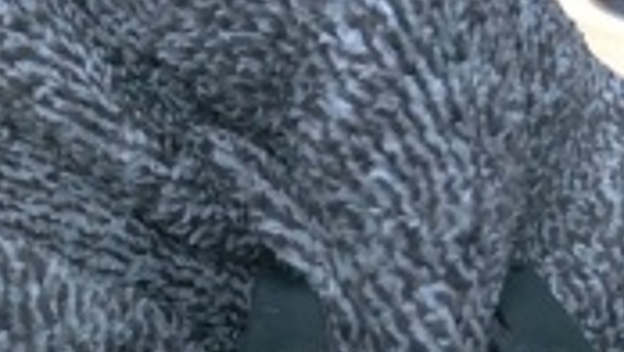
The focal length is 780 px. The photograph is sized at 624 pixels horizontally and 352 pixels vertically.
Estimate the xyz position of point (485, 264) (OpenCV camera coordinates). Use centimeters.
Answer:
(1.9, 1.0, 8.4)

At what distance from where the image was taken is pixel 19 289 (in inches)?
3.40

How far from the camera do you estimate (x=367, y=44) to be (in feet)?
0.28

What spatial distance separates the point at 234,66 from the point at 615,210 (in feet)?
0.20

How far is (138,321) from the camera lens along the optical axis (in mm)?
89

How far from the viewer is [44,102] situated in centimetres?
8.6

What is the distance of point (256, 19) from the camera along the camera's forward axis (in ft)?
0.28

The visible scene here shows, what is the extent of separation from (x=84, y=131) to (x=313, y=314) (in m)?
0.03

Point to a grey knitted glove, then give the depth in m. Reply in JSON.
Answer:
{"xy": [281, 113], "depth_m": 0.089}

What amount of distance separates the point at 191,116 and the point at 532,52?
0.136 feet

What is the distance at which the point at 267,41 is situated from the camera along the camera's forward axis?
0.09m

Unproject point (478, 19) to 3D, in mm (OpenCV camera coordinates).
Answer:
(19, -17, 90)

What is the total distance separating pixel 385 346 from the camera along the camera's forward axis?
80mm

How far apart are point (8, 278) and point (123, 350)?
15 millimetres

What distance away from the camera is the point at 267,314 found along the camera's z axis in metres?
0.08
